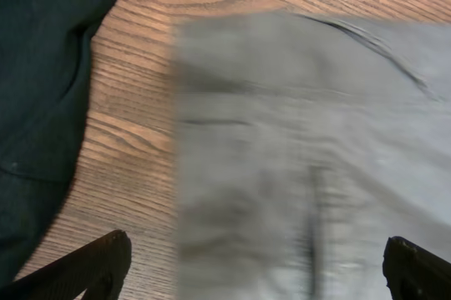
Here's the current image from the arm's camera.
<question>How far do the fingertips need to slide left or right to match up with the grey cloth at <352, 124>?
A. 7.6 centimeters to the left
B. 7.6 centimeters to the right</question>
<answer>B. 7.6 centimeters to the right</answer>
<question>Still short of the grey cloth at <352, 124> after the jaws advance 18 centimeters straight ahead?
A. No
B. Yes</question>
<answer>A. No</answer>
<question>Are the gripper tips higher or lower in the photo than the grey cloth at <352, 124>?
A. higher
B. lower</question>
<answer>B. lower</answer>
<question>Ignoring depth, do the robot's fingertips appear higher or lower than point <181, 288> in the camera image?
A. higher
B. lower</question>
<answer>A. higher</answer>
